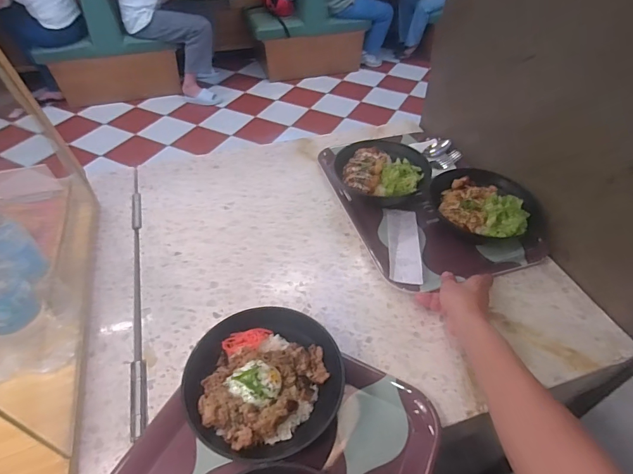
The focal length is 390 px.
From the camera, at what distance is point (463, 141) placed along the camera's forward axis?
870 millimetres

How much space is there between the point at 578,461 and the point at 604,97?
0.501m

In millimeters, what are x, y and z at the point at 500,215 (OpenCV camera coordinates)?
(311, -37, 660)

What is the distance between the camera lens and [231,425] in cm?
43.1

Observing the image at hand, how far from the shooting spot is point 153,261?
67.4 cm

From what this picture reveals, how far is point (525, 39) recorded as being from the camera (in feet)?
2.197

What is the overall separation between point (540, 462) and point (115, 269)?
2.105 ft

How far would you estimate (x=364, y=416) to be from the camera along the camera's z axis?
48.8 centimetres

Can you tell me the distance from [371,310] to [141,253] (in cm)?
41.0

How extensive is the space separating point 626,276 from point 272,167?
670mm

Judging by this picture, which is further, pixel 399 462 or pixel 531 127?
pixel 531 127

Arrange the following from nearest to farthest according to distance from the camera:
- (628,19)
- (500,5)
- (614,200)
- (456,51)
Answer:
(628,19) → (614,200) → (500,5) → (456,51)

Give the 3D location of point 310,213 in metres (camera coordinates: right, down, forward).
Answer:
(-0.012, -0.046, 0.767)

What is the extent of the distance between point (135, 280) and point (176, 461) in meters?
0.301

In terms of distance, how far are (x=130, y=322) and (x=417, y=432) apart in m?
0.434

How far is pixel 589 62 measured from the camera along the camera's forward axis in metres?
0.579

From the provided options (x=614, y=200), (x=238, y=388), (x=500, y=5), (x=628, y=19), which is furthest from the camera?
(x=500, y=5)

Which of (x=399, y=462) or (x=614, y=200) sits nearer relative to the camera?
(x=399, y=462)

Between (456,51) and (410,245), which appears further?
(456,51)

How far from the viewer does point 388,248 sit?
676 millimetres

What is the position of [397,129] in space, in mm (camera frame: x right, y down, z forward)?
(209, -276, 1006)

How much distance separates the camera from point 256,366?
18.28 inches

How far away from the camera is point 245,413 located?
436mm
